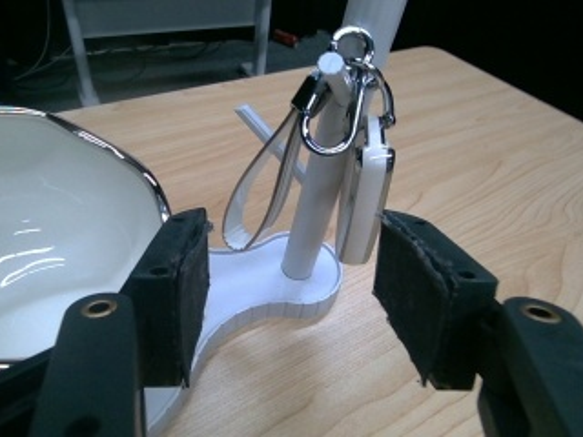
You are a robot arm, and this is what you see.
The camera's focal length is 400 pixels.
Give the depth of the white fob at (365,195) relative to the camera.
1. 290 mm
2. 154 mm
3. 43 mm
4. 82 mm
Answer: 2
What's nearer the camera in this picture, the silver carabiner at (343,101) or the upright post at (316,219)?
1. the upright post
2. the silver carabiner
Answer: 2
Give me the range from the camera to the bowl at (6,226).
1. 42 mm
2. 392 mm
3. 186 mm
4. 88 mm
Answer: 3
